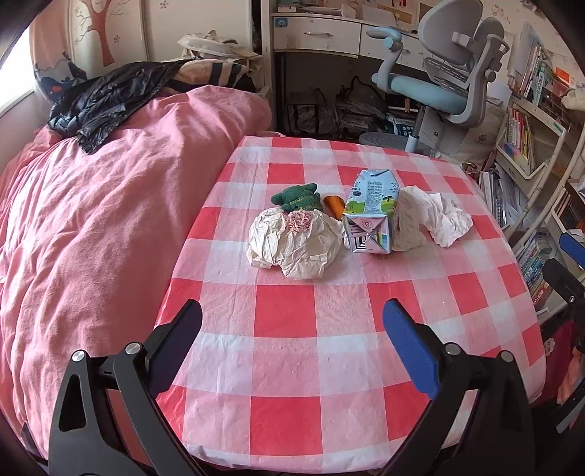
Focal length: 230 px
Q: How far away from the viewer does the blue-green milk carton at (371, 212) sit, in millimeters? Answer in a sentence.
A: That's 218 mm.
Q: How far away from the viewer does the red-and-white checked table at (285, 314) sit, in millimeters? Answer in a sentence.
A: That's 203 mm.
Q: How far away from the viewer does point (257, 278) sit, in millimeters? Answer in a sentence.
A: That's 227 mm.
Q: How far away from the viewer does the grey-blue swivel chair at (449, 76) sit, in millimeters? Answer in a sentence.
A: That's 464 mm.
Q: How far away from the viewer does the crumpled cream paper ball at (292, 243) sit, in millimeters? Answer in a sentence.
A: That's 224 mm.
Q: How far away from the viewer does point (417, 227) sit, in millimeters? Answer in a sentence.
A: That's 261 mm.
